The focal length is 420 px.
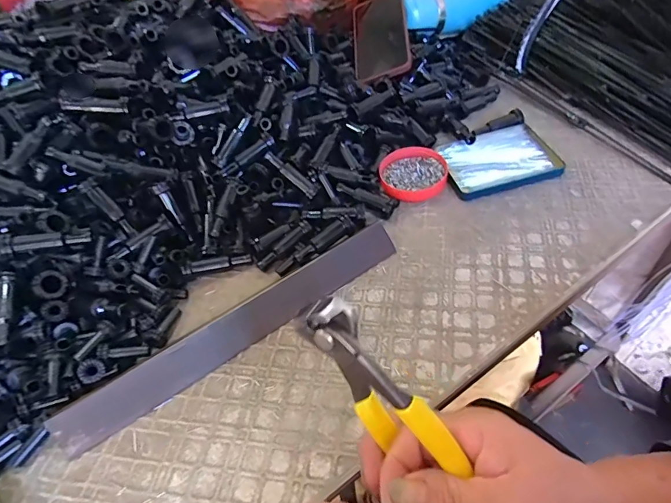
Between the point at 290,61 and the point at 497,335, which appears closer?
the point at 497,335

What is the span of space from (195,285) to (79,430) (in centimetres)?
15.3

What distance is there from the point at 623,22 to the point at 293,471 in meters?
0.64

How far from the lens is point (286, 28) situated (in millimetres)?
622

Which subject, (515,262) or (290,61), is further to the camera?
(290,61)

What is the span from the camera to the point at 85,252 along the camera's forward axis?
0.42m

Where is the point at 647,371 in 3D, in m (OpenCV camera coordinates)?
(0.798, 0.306, 1.007)

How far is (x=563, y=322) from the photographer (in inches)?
45.22

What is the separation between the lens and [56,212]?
432 mm

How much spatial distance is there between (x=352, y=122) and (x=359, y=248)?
0.584ft

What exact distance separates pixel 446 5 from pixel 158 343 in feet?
2.15

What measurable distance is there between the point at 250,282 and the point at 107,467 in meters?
0.18

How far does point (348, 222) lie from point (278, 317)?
0.379 ft

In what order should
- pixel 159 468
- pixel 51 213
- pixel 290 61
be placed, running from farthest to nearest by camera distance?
pixel 290 61, pixel 51 213, pixel 159 468

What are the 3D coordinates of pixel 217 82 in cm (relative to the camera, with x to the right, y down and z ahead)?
(-13.5, -19.8, 51.4)

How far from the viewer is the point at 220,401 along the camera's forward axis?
1.172 feet

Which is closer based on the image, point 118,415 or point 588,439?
point 118,415

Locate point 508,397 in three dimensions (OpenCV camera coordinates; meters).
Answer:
(0.412, 0.345, 0.967)

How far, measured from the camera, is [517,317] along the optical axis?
357mm

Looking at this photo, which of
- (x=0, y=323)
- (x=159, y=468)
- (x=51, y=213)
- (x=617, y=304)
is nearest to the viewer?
(x=159, y=468)

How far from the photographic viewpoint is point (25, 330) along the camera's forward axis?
387mm

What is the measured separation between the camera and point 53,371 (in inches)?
14.68

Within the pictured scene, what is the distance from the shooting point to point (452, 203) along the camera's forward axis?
463mm
